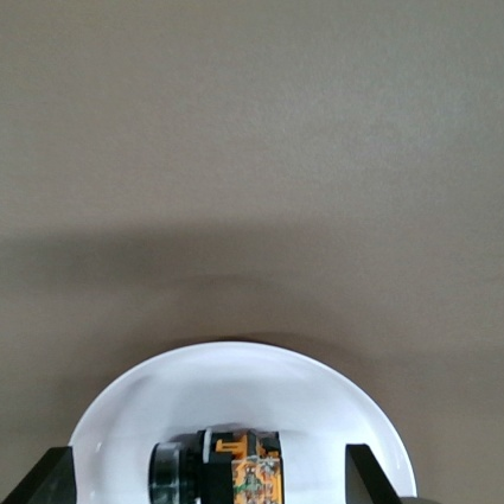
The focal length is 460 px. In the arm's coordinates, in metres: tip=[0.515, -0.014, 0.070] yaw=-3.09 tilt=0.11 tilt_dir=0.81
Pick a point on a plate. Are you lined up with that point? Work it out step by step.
Plate: pixel (187, 390)
Going straight down, the gripper lands at: (228, 374)
Error right in the image ≈ -0.022 m
Error up in the image ≈ -0.010 m
Image right, in the arm's axes = (cos(yaw), sin(yaw)) = (cos(-3.09), sin(-3.09)) = (-0.999, -0.052)
Image up, in the arm's axes = (-sin(yaw), cos(yaw)) = (0.052, -0.999)
Move = error right × image right + error up × image up = -0.022 × (-0.999, -0.052) + (-0.010) × (0.052, -0.999) = (0.021, 0.011) m
New position = tip + move = (0.515, -0.014) + (0.021, 0.011) = (0.536, -0.003) m
Distance to move = √(0.021² + 0.011²) = 0.024 m
Lined up (within 0.02 m)? 0.024 ≥ 0.02, so no
